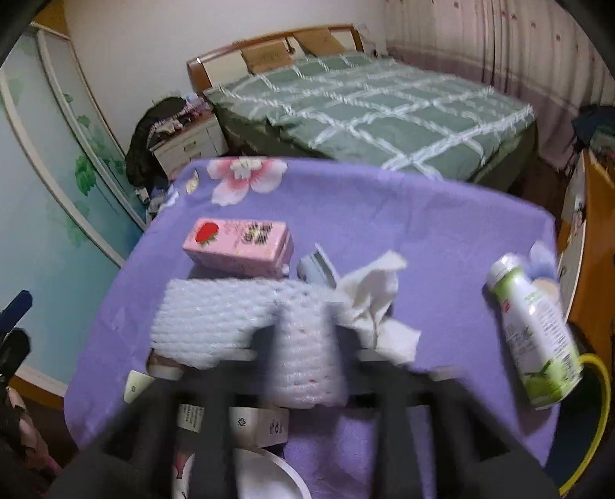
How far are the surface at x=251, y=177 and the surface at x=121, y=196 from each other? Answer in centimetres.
Approx. 149.2 cm.
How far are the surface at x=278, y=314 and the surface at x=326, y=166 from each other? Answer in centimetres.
Approx. 23.7 cm.
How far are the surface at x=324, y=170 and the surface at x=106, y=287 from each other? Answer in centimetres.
Approx. 93.2 cm.
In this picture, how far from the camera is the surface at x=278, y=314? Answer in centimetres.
Approx. 14.4 cm.
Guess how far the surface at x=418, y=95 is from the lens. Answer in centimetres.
Approx. 101.2 cm.
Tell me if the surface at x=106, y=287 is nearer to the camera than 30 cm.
No.
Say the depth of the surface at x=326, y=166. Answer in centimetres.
Approx. 31.8 cm.
